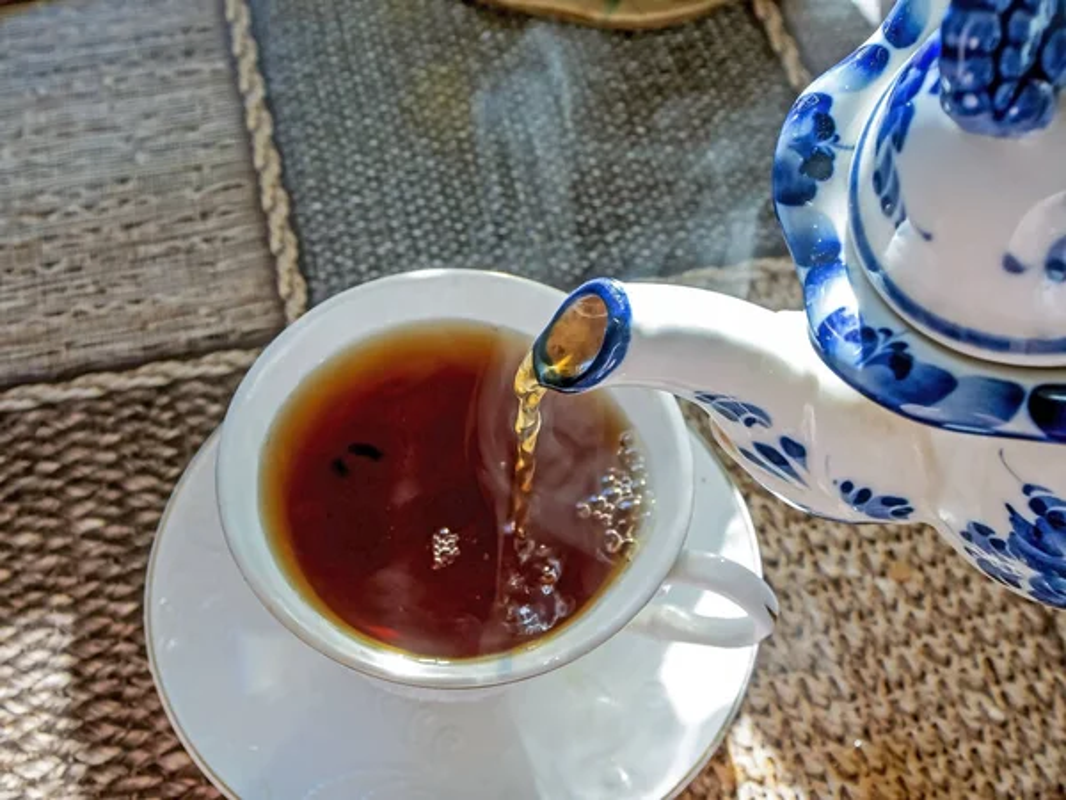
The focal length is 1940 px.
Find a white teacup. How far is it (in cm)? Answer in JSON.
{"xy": [548, 649], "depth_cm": 36.9}
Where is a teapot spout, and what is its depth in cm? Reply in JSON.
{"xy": [739, 390], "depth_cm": 32.0}
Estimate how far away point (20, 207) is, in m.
0.508
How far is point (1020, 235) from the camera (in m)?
0.283
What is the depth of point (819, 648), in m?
0.443
